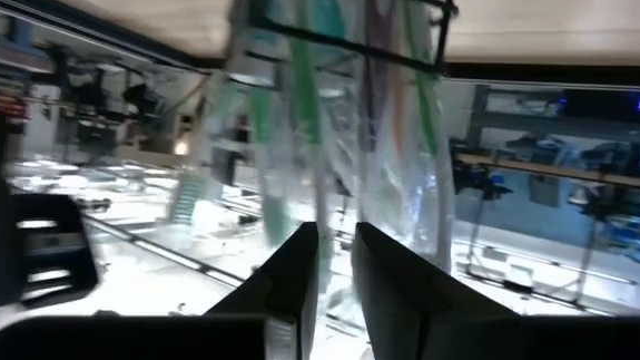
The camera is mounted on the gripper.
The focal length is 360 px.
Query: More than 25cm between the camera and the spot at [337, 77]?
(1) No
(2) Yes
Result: 1
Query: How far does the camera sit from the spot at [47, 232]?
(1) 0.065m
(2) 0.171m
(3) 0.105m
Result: 2
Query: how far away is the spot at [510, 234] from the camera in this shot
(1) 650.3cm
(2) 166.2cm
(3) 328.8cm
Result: 3
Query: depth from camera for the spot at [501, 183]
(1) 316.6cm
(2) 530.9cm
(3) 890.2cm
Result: 1
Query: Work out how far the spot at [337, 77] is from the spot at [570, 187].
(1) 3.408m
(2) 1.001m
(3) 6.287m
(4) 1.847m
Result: 1
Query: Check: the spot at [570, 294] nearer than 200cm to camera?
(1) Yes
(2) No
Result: 2
